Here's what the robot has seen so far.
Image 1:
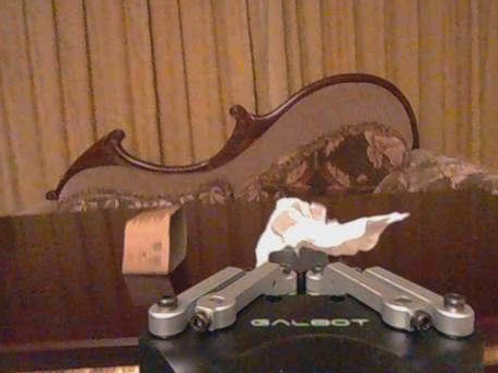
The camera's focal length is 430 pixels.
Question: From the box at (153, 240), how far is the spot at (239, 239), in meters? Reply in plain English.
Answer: Around 0.12 meters.

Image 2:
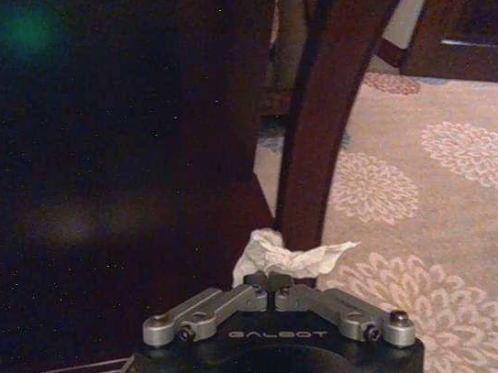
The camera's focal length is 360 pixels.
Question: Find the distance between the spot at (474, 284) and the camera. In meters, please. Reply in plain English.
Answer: The spot at (474, 284) sits about 0.80 meters away.

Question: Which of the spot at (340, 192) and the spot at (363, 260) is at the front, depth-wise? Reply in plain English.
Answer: The spot at (363, 260), I think.

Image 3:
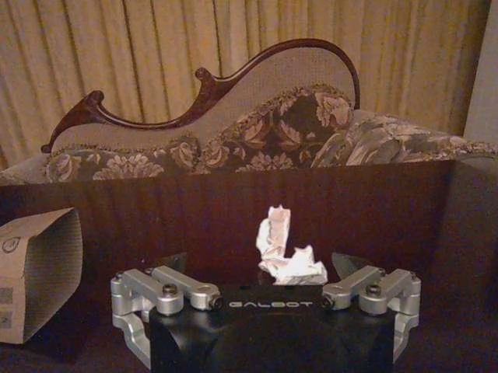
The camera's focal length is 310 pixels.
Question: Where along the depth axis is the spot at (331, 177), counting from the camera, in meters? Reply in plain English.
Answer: About 0.44 meters.

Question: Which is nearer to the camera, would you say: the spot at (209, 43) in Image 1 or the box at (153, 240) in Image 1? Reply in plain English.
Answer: Closer: the box at (153, 240) in Image 1

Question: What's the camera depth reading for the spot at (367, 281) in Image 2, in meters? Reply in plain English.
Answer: 0.77 meters from the camera.

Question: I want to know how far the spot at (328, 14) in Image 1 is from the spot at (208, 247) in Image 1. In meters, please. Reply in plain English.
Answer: 2.08 meters or so.

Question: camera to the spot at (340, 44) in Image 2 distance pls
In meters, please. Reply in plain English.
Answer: I'd say 0.35 meters.

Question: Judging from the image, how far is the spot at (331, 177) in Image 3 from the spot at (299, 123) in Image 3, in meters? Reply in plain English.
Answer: Somewhere around 0.94 meters.

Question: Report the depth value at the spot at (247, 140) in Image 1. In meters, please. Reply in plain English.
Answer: Approximately 1.95 meters.

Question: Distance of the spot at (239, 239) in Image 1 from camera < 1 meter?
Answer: Yes

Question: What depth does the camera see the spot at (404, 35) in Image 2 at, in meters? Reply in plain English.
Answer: Somewhere near 1.77 meters.

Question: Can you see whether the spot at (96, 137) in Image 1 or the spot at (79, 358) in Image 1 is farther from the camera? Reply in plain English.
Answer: The more distant is the spot at (96, 137) in Image 1.

